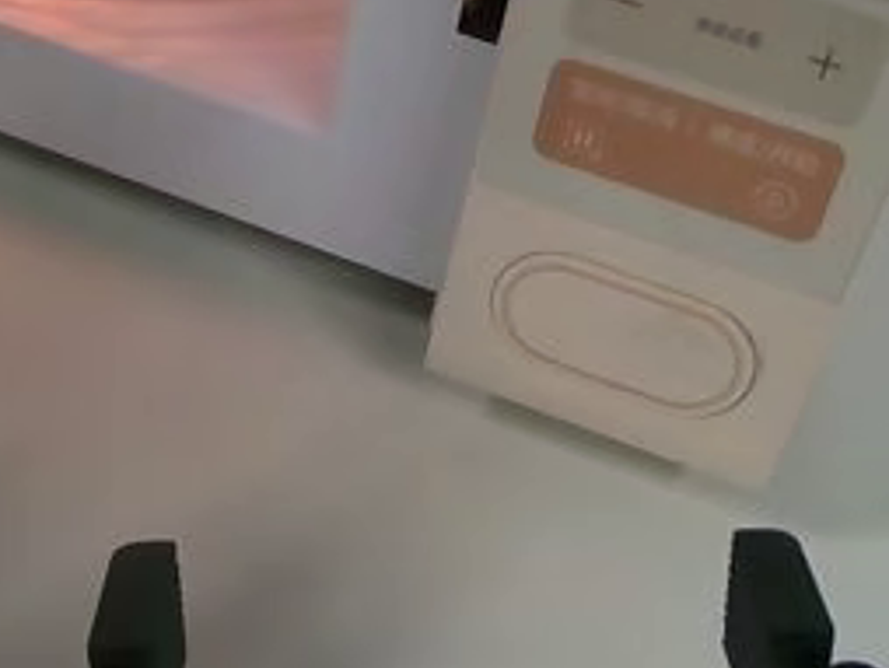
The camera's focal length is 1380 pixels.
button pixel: (621, 334)
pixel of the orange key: (691, 159)
